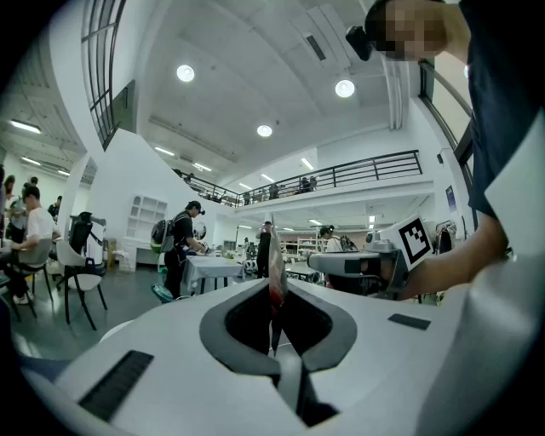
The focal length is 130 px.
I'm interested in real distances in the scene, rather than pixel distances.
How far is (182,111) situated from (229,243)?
7.241 meters

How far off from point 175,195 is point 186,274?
3110 millimetres

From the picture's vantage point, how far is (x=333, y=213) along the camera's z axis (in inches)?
206.01

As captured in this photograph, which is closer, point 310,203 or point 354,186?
point 354,186

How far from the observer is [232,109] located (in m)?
4.325

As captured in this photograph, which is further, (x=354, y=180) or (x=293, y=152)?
(x=293, y=152)

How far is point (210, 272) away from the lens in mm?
1563

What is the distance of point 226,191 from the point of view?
7.198 metres

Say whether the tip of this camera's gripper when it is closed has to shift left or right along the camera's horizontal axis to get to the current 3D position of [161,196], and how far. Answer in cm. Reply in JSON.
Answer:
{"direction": "left", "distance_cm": 333.2}

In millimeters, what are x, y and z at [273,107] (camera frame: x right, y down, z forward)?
(45, -4449, 4340)

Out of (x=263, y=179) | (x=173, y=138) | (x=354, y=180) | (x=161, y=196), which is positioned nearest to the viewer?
(x=161, y=196)

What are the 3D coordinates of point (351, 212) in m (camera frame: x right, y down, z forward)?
(3.260, -0.174, 4.875)

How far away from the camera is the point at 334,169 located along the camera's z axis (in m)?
4.360

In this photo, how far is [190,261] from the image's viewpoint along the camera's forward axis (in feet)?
5.395

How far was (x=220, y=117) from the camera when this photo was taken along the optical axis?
461.6cm

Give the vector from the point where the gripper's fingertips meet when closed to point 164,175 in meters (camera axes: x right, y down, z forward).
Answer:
(-3.373, -1.330, 3.129)

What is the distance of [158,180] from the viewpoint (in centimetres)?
308.4

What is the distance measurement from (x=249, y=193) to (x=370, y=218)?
244.73 inches

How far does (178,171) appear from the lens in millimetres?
5093

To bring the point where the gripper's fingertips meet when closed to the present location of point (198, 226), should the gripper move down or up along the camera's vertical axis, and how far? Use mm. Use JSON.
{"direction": "down", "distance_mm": 290}

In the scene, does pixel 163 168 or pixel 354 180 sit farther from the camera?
pixel 354 180

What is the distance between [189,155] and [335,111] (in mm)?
8233

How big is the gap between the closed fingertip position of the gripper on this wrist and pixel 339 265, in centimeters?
9.4

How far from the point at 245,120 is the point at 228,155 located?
2.793m

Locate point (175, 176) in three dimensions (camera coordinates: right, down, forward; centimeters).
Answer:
(-317.7, -131.5, 356.0)

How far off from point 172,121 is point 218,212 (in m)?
5.099

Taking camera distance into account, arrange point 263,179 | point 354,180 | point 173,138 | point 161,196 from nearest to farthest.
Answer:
point 161,196 → point 354,180 → point 173,138 → point 263,179
